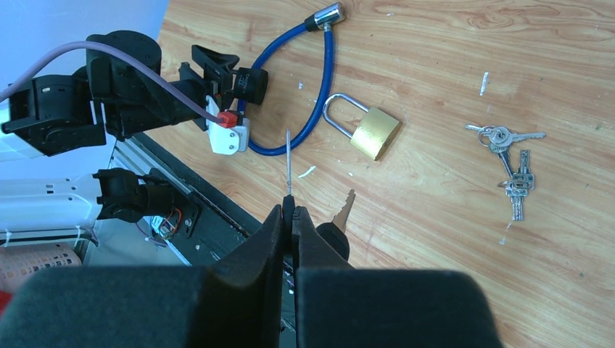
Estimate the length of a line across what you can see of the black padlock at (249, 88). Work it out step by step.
Actual size ~ 5.3 cm
Endpoints: (246, 100), (254, 69)
Apparent size = sqrt((254 - 246)**2 + (100 - 69)**2) = 32 px
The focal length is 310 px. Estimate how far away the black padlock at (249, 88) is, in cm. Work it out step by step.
Distance = focal length * actual size / apparent size = 310 * 5.3 / 32 = 51.3 cm
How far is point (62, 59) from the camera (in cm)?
66.0
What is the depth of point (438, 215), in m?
0.36
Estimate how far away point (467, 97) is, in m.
0.35
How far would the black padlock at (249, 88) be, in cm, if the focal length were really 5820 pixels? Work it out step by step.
Distance = focal length * actual size / apparent size = 5820 * 5.3 / 32 = 963.9 cm
